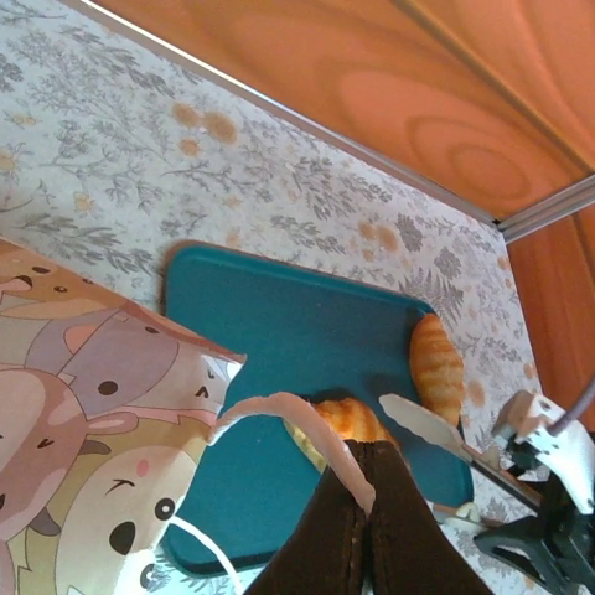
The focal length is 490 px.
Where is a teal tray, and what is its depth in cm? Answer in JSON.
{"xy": [320, 335], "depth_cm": 51.3}
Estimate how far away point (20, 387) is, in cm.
14.5
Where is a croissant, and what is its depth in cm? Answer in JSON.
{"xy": [435, 362], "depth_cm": 57.2}
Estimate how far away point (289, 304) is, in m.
0.500
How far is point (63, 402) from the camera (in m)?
0.146
